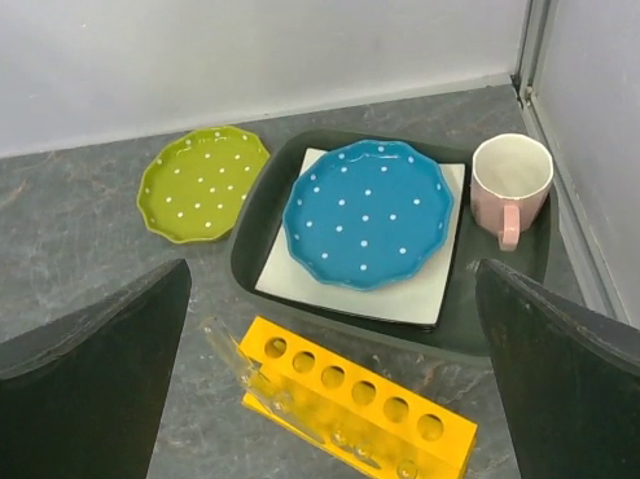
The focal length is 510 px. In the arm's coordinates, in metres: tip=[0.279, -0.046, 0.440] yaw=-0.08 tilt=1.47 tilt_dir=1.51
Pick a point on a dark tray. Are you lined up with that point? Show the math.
Dark tray: at (457, 338)
Where the gripper would land if lowered vertically: (407, 459)
Gap right in the image ≈ 0.063 m
Gap up in the image ≈ 0.119 m
Image right, in the arm's axes = (cos(yaw), sin(yaw)) = (cos(-0.08), sin(-0.08)) = (0.997, -0.080)
Image up, in the arm's axes = (-sin(yaw), cos(yaw)) = (0.080, 0.997)
Move = gap right * image right + gap up * image up = 0.063 * (0.997, -0.080) + 0.119 * (0.080, 0.997) = (0.072, 0.114) m
Target = tip + move = (0.279, -0.046) + (0.072, 0.114) = (0.351, 0.068) m
Length of the move = sqrt(0.072^2 + 0.114^2) = 0.135 m
Lined up (within 0.02 m)? 0.135 >= 0.02, so no
